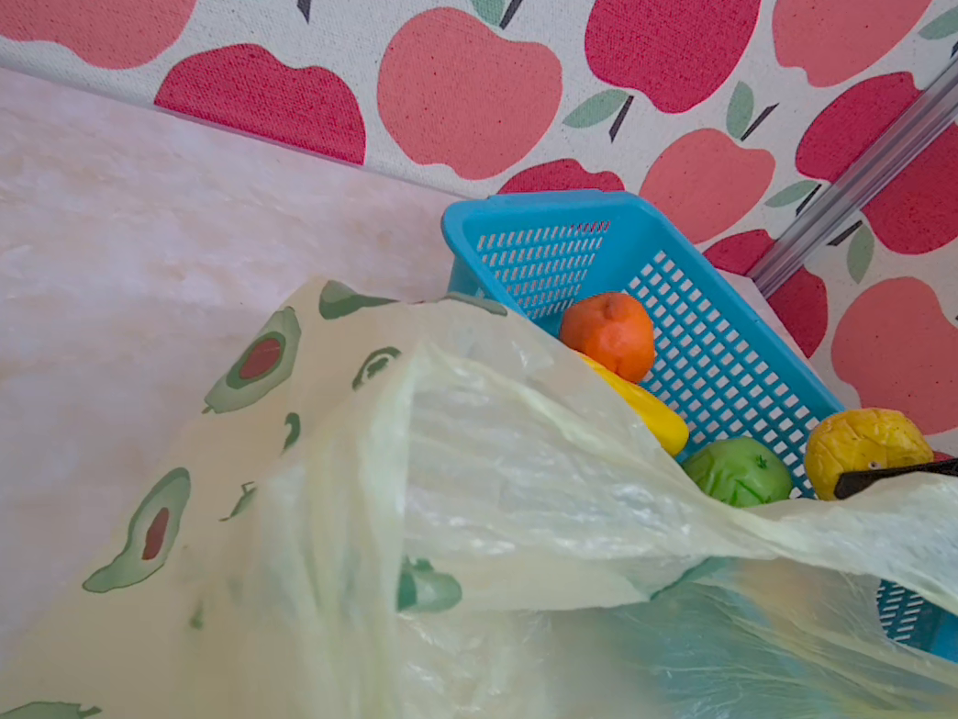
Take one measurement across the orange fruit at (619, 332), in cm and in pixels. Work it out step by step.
Actual span ≈ 6.4 cm
Edge pixels: (573, 305), (655, 354)
Span in pixels = √((655 - 573)² + (354 - 305)²) = 96 px
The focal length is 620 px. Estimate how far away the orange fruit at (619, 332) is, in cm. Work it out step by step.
Distance = focal length × actual span / span in pixels = 620 × 6.4 / 96 = 41.3 cm
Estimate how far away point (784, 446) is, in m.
0.460
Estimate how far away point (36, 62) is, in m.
0.457
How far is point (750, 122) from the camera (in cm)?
68.0
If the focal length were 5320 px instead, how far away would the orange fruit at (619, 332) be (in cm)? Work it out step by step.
Distance = focal length × actual span / span in pixels = 5320 × 6.4 / 96 = 354.7 cm
